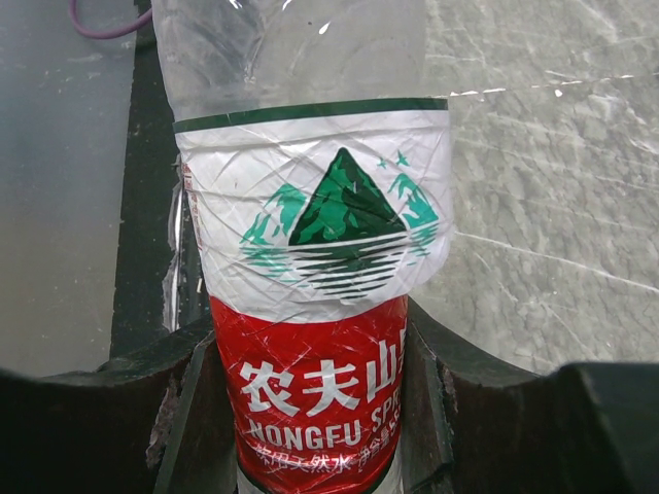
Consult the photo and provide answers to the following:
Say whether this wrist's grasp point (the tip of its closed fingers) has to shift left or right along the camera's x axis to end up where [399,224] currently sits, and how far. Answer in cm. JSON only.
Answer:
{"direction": "right", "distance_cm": 1.7}

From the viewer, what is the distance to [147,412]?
6.3 cm

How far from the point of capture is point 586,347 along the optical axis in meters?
0.280

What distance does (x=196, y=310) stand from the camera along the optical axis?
315 mm

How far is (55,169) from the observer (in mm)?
363

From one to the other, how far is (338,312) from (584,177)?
30.9 cm

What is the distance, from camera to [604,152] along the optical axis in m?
0.313

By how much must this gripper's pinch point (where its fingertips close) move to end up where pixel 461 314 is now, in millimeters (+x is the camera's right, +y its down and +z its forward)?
(96, 32, 145)

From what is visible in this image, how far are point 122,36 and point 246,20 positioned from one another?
41.2 centimetres

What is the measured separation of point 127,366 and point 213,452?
0.106ft

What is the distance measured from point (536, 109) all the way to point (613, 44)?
3.53 inches

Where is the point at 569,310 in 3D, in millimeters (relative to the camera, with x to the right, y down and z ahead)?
(166, 47, 287)

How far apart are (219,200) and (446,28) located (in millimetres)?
359

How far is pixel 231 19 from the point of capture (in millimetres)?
70

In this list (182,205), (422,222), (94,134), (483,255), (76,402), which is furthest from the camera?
(94,134)

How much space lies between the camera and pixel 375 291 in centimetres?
7.6

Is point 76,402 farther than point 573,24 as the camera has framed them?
No

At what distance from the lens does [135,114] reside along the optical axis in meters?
0.366

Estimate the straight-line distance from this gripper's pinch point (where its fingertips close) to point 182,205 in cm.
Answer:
23.0

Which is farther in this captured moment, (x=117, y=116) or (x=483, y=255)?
(x=117, y=116)

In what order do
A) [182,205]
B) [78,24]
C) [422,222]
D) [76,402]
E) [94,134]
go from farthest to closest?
[78,24], [94,134], [182,205], [422,222], [76,402]

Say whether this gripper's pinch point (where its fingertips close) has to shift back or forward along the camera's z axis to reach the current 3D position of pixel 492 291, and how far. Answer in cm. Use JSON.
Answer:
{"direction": "forward", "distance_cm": 14.7}

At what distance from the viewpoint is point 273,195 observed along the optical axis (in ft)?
0.228

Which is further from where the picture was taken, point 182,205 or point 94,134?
point 94,134

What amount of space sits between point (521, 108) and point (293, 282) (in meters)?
0.325

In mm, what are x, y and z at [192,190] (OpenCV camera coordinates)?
(-29, -11, 80)

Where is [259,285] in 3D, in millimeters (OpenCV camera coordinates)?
(-14, 8, 75)
